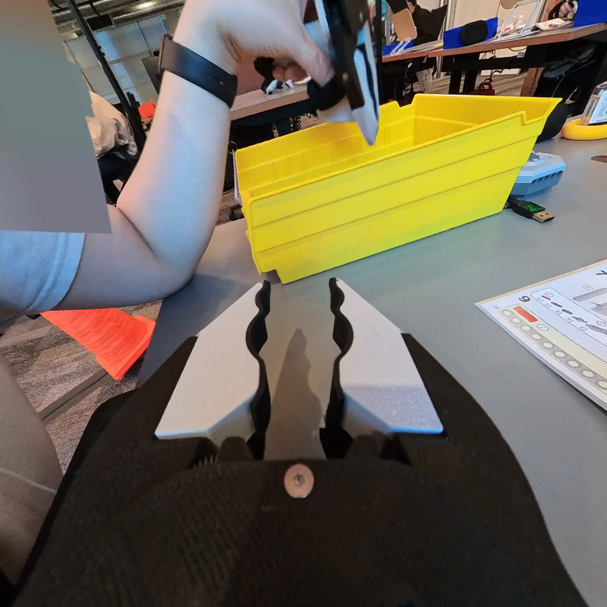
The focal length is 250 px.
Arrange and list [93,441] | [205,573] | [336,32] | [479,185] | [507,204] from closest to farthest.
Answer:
[205,573], [93,441], [336,32], [479,185], [507,204]

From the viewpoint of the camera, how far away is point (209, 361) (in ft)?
0.27

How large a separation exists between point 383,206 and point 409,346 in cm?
19.2

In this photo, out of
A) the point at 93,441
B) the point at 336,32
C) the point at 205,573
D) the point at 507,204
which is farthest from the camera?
the point at 507,204

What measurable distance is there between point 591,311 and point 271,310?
0.814 feet

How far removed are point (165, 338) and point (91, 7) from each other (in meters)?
7.78

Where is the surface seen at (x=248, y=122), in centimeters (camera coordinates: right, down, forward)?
(-26.5, -87.2, 122.9)

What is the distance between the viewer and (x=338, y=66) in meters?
0.22

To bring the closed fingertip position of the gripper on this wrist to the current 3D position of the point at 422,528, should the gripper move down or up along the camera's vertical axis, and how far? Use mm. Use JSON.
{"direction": "down", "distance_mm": 52}

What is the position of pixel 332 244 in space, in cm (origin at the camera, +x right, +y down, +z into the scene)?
(3.0, -6.0, 25.8)

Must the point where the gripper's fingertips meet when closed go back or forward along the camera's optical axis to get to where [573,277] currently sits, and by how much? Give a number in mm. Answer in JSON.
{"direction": "forward", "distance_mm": 52}

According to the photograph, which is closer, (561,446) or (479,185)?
(561,446)

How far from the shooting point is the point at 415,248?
0.28 m

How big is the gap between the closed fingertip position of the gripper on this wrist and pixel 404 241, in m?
0.18

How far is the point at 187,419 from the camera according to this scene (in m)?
0.07

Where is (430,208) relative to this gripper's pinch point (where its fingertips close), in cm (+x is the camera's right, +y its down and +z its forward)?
(13.1, -8.3, 10.6)

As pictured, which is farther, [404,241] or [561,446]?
[404,241]

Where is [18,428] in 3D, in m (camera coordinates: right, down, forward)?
(-0.200, 0.088, 0.178)

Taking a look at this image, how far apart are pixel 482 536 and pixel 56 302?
321 millimetres

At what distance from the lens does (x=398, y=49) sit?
8.638 ft

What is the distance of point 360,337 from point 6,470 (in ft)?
0.77

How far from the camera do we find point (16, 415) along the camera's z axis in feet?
0.59

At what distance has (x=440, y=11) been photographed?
2.65 meters

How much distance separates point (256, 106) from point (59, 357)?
5.434 feet

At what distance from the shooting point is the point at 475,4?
4510mm

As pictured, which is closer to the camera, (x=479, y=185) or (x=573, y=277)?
(x=573, y=277)

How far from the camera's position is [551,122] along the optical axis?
37.7 centimetres
